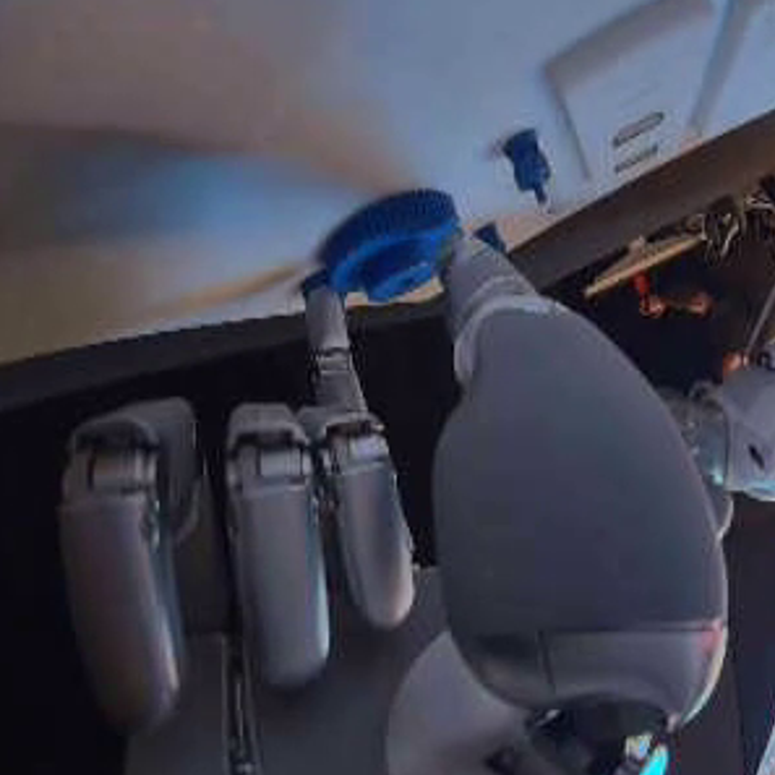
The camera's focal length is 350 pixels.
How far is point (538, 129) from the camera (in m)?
0.11
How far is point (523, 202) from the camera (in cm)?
18.0
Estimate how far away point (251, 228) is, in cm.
10.1
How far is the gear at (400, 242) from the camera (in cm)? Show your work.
True size ≈ 5.6 cm
Opposite edges: (326, 279), (455, 215)
Size in the image = √((455 − 326)² + (279 − 215)²) = 144 px
Distance = focal length × true size ÷ size in the image = 350 × 5.6 ÷ 144 = 13.6 cm
